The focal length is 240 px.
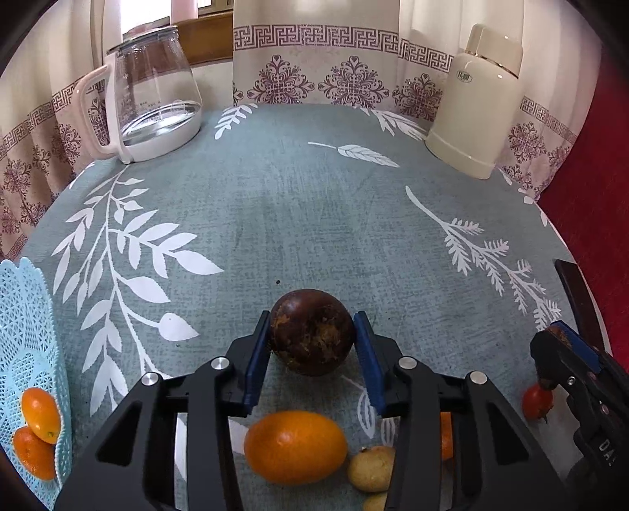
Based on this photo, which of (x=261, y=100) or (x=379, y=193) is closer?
(x=379, y=193)

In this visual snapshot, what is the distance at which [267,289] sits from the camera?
153mm

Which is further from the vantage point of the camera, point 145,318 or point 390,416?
point 145,318

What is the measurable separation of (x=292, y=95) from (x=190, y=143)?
0.262m

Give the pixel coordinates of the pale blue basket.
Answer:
[27, 338]

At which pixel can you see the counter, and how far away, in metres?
(275, 220), 0.191 metres

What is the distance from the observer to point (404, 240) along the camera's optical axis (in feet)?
0.617

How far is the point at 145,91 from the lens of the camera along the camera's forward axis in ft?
0.709

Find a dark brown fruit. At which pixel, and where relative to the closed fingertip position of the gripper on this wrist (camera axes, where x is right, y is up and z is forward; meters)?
[312,336], offset (0.000, 0.001, -0.030)

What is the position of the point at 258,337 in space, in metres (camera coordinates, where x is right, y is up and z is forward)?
(-0.022, -0.034, 0.096)

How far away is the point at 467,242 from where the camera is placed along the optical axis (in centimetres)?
19.3

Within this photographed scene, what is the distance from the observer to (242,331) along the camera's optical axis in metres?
0.134

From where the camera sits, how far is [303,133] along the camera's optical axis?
29.8 centimetres

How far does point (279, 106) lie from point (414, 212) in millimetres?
324

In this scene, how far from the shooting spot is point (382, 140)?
1.019 ft

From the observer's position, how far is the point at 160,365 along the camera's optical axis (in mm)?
113

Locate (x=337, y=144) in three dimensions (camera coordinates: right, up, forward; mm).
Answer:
(33, 144, 284)

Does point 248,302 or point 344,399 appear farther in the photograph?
point 248,302

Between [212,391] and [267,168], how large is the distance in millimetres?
222

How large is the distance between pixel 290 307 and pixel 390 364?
1.89 inches
